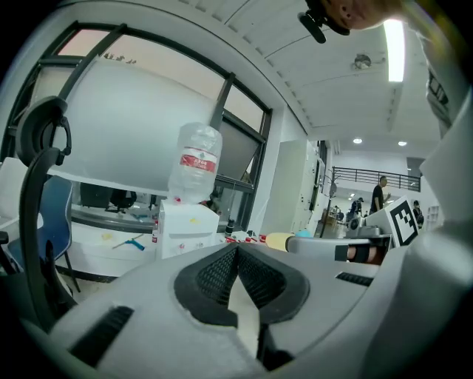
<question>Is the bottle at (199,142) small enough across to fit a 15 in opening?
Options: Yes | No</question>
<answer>Yes</answer>
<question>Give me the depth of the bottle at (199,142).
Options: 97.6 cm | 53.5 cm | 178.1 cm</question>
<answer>53.5 cm</answer>
